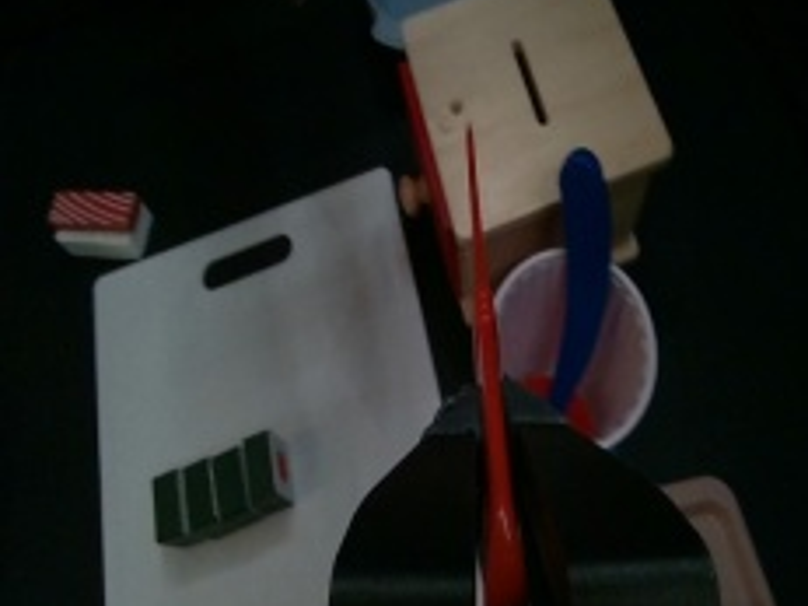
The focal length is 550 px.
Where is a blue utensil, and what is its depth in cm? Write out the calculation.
Location: (585, 229)
Opposite edges: (566, 279), (608, 281)
Size in pixels = sqrt((608 - 566)**2 + (281 - 279)**2) = 42 px
Real size ~ 2.4 cm
Depth = focal length * real size / size in pixels = 550 * 2.4 / 42 = 31.4 cm
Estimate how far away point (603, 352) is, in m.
0.37
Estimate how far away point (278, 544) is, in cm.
41.0
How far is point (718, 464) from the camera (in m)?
0.41
